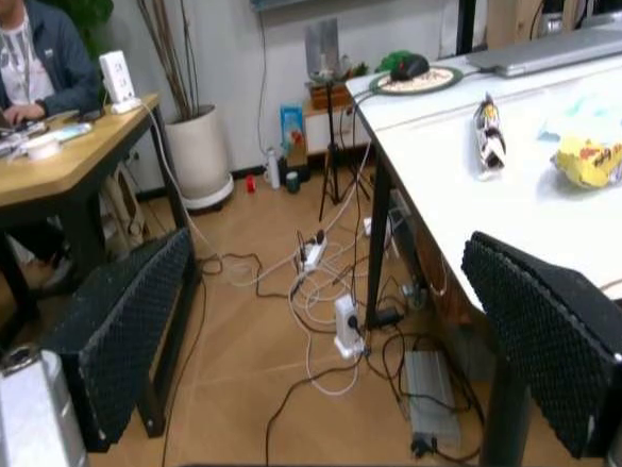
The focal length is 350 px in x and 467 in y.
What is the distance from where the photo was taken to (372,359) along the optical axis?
129.7cm

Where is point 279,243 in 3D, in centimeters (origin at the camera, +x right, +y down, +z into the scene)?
(-18.2, 4.0, 199.7)

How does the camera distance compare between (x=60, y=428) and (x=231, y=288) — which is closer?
(x=60, y=428)

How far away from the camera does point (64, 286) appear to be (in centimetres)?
171.4

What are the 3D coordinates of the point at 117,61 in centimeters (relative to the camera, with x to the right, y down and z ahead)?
(-73.3, -49.0, 128.2)

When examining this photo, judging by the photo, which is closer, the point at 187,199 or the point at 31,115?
the point at 31,115

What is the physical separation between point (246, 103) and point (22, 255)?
5.578 ft

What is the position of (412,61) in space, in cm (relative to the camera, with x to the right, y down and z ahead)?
(24.7, -31.5, 85.0)

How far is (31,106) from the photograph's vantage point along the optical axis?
1460 mm

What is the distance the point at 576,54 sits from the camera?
0.702 meters

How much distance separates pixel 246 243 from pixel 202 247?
276 millimetres

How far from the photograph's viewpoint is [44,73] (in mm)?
1557

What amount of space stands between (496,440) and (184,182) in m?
2.195

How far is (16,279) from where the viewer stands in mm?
1711

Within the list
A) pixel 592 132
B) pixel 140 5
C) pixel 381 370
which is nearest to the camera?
pixel 592 132

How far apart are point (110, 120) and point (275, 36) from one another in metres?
1.460

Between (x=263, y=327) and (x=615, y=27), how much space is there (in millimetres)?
1314

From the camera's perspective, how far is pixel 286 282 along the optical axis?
171.7 centimetres

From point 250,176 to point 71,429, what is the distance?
2.533 m

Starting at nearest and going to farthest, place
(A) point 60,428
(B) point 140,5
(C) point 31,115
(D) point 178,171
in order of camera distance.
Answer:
1. (A) point 60,428
2. (C) point 31,115
3. (B) point 140,5
4. (D) point 178,171

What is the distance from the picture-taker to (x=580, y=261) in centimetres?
29.4

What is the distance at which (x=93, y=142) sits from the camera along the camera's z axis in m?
1.052

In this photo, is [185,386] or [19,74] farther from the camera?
[19,74]
